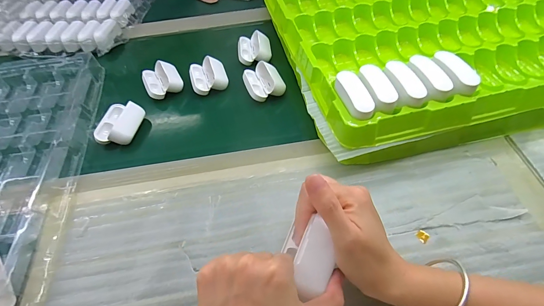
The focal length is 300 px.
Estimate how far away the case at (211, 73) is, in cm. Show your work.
Endpoints: (206, 55), (218, 90)
True size ≈ 5.6 cm
Apparent size = sqrt((218 - 206)^2 + (90 - 55)^2) = 37 px
Distance from the camera = focal length * true size / apparent size = 300 * 5.6 / 37 = 45.4 cm
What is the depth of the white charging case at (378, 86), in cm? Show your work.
Endpoints: (367, 64), (392, 113)
True size ≈ 6.1 cm
Apparent size = sqrt((392 - 367)^2 + (113 - 64)^2) = 55 px
Distance from the camera = focal length * true size / apparent size = 300 * 6.1 / 55 = 33.3 cm
